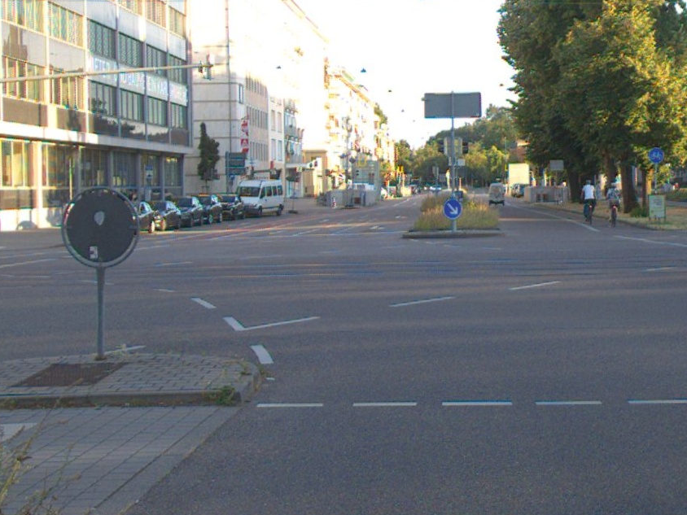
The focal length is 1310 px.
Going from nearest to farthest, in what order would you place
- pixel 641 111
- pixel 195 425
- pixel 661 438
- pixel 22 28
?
pixel 661 438 < pixel 195 425 < pixel 641 111 < pixel 22 28

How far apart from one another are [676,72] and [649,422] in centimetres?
5156

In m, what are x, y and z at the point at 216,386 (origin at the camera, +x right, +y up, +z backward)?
(-0.95, -0.92, -10.12)

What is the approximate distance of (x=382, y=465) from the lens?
781 cm

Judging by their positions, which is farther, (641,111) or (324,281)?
(641,111)

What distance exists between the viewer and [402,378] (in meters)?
11.2

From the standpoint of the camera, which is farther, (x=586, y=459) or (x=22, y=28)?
(x=22, y=28)

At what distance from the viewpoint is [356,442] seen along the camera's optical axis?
838cm

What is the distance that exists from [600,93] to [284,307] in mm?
44286

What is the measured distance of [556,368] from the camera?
462 inches

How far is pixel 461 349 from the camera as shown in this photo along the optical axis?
13058 millimetres

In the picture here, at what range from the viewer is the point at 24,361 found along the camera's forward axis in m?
12.1

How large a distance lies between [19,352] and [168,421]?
16.9ft

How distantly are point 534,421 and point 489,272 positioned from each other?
45.8 ft

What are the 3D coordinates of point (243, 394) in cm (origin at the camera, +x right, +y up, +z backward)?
(-73, -98, -1002)

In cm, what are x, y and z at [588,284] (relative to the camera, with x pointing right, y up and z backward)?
(377, -40, -2012)

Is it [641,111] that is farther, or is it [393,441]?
[641,111]

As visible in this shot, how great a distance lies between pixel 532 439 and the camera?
8.37 meters

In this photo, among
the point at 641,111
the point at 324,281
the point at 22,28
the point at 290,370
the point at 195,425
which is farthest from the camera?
the point at 22,28

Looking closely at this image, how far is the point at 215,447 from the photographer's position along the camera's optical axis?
832 centimetres

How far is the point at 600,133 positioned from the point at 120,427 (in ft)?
180

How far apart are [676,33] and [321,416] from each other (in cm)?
5287

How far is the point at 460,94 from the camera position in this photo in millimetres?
45759
